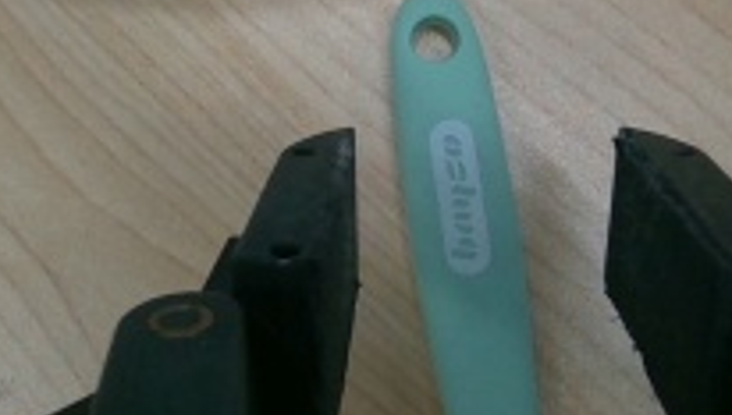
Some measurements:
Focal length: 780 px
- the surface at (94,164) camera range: 134 mm
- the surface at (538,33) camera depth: 130 mm
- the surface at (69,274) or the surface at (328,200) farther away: the surface at (69,274)
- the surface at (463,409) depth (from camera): 124 mm
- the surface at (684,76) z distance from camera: 128 mm
